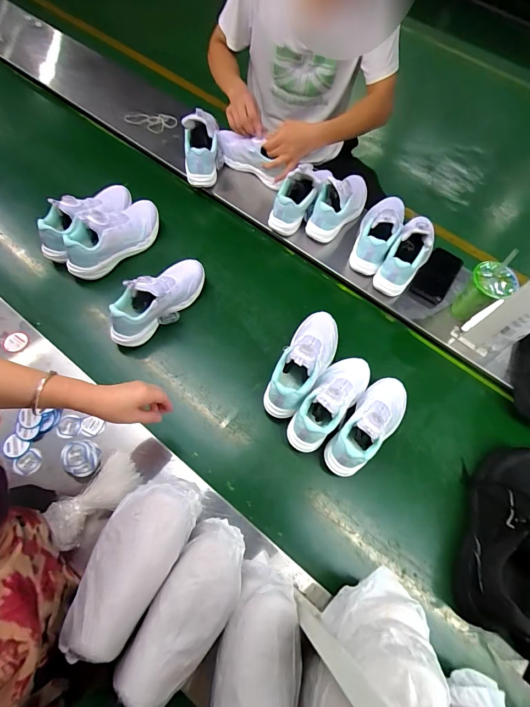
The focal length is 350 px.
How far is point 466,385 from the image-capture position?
2.624 feet

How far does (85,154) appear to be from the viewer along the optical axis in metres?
1.126

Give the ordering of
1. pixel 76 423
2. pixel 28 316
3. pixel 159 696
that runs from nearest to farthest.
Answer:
pixel 159 696, pixel 76 423, pixel 28 316

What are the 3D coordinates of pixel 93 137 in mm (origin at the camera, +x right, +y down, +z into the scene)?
(-537, -677, 1112)

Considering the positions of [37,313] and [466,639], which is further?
[37,313]

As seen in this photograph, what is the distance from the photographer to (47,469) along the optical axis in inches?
25.07

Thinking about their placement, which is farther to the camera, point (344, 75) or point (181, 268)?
point (344, 75)

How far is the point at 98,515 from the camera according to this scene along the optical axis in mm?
633

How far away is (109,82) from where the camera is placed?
1150mm

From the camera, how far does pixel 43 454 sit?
65.3cm

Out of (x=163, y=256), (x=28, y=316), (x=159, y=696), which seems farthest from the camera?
(x=163, y=256)

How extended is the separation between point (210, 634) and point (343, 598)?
223mm

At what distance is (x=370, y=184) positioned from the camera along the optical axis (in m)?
1.232

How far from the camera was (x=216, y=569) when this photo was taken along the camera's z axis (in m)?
0.486

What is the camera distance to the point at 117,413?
20.46 inches

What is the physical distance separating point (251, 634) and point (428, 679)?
0.734 ft

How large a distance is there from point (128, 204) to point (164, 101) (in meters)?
0.469

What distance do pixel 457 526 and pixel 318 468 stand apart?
28.2cm

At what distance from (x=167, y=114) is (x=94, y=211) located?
50.9 cm

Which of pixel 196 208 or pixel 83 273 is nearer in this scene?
pixel 83 273

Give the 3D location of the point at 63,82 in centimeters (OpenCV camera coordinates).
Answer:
(-64.2, -86.5, 113.0)

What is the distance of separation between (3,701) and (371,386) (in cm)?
66.3

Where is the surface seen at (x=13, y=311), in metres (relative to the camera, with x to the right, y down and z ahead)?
(-0.554, -0.093, 0.781)
